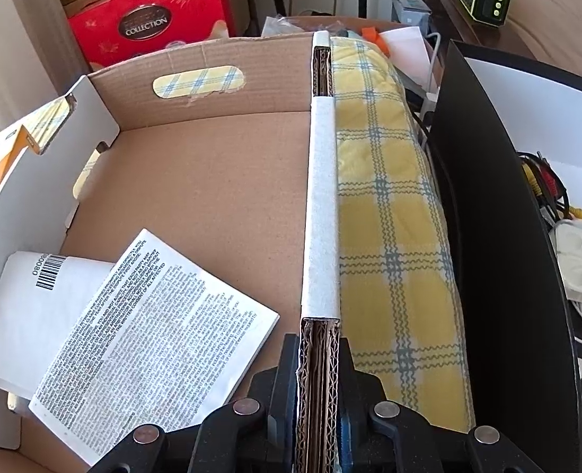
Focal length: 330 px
Input: Any idea how far pixel (195, 285) is from pixel (421, 394)?
A) 6.1cm
B) 18.7cm
C) 32.7cm
D) 10.7cm
Output: D)
Input: Now determine: pixel (421, 394) or pixel (285, 429), which is farther from the camera?
A) pixel (421, 394)
B) pixel (285, 429)
Output: A)
Input: Tell me the distance from the camera to pixel (204, 467).
A) 5.4cm
B) 8.9cm
C) 3.3cm
D) 2.0cm
Output: A)
Input: Could you estimate how far pixel (453, 323) is from the camera?
A) 13.0cm
B) 8.4cm
Output: A)
Input: Which is farther out, pixel (195, 285) or pixel (435, 158)?
A) pixel (195, 285)
B) pixel (435, 158)
Output: B)
